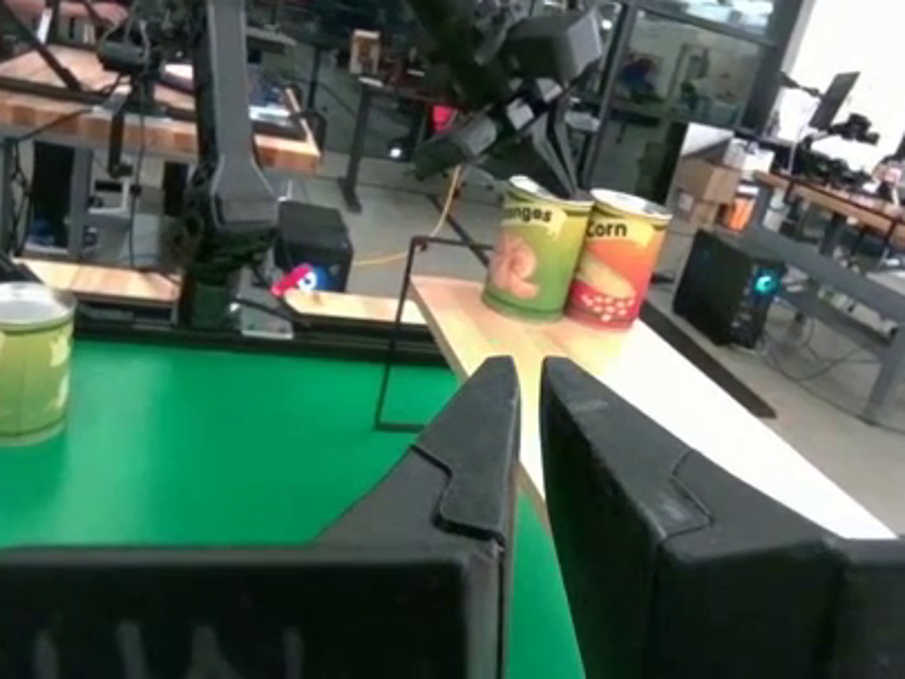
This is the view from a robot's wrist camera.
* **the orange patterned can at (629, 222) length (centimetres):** 10.7
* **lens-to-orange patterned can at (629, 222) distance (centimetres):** 56.0
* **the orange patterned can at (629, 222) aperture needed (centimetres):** 5.6
